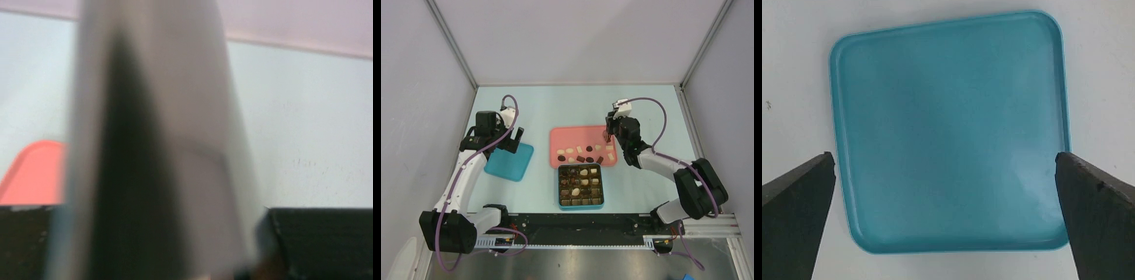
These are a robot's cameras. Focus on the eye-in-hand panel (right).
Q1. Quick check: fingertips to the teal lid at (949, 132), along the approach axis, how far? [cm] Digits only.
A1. 10

